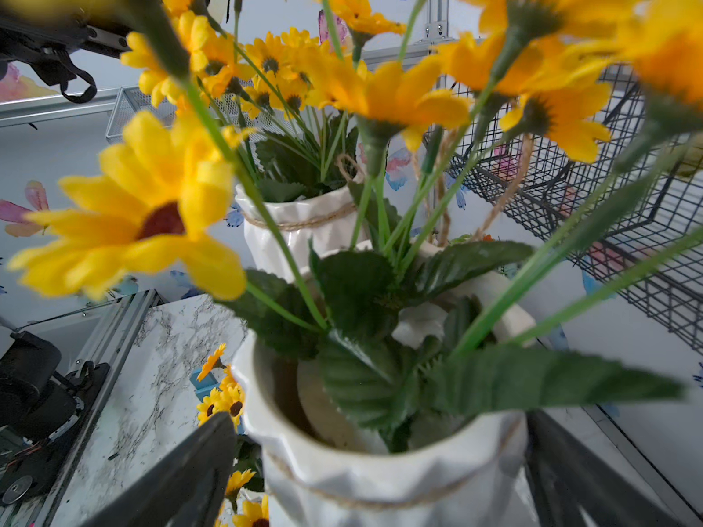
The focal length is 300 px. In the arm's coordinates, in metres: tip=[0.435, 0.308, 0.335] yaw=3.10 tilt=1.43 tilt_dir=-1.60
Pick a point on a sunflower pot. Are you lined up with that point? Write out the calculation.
Sunflower pot: pixel (445, 484)
Spot straight below the gripper: below the picture
Gap right in the picture: about 0.017 m
Gap up in the picture: about -0.022 m (measured parallel to the ground, though from here the point appears above the landing spot)
Picture right, in the arm's axes = (cos(yaw), sin(yaw)) = (cos(3.10), sin(3.10)) = (-0.999, 0.042)
Picture up, in the arm's axes = (-sin(yaw), cos(yaw)) = (-0.042, -0.999)
Move = gap right * picture right + gap up * picture up = 0.017 * (-0.999, 0.042) + (-0.022) * (-0.042, -0.999) = (-0.016, 0.023) m
Target = tip + move = (0.435, 0.308) + (-0.016, 0.023) = (0.419, 0.331) m
Length of the move = sqrt((-0.016)^2 + 0.023^2) = 0.028 m
Lined up (within 0.02 m)? 0.028 >= 0.02, so no
